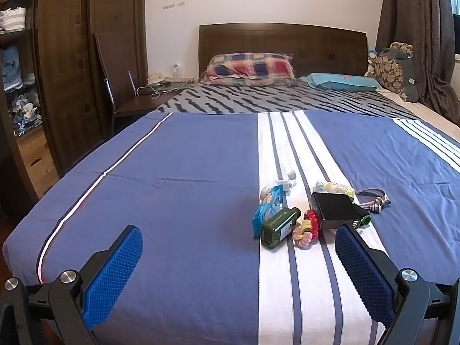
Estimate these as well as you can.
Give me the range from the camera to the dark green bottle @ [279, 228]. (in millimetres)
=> The dark green bottle @ [279, 228] sits about 333 mm away.
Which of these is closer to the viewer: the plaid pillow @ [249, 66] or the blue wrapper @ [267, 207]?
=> The blue wrapper is closer.
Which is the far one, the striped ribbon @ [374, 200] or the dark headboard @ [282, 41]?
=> I'd go with the dark headboard.
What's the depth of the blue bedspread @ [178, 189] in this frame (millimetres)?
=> Its depth is about 488 mm.
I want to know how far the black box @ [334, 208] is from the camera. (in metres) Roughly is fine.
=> Around 0.35 m.
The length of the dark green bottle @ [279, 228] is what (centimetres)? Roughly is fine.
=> About 8 cm, I think.
